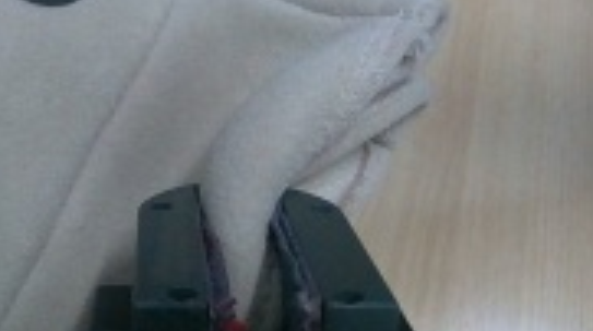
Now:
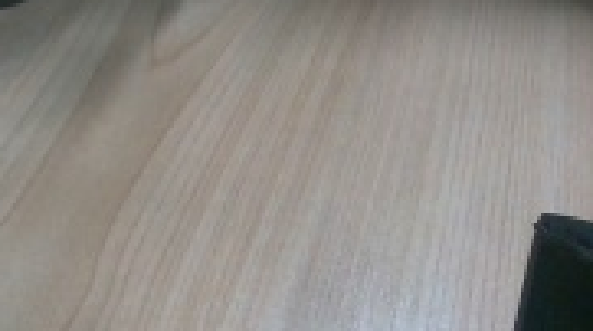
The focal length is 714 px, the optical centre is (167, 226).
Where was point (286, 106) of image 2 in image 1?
[413, 304]
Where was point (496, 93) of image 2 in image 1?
[570, 244]
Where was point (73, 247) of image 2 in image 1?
out of view
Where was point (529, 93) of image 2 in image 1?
out of view
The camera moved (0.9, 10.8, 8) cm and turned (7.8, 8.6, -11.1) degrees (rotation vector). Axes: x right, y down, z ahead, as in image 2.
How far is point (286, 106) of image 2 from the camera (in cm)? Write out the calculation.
In image 1: (413, 304)
Lens distortion: small
With the camera's turn undone = (413, 304) rotated by (-7.8, -8.6, 11.1) degrees = (275, 435)
Shift in y = 435 - 106 = 329 px
Pixels from centre = 435 - 226 = 209 px
Depth = (focal length × move down - pixels from centre × move ahead) / shift = (714 × 10.8 - 209 × 8) / 329 = (7711.2 - 1672) / 329 = 6039.2 / 329 = 18.4 cm
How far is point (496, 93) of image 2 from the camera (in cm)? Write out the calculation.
In image 1: (570, 244)
Lens distortion: small
With the camera's turn undone = (570, 244) rotated by (-7.8, -8.6, 11.1) degrees = (426, 401)
Shift in y = 401 - 93 = 308 px
Pixels from centre = 401 - 226 = 175 px
Depth = (focal length × move down - pixels from centre × move ahead) / shift = (714 × 10.8 - 175 × 8) / 308 = (7711.2 - 1400) / 308 = 6311.2 / 308 = 20.5 cm
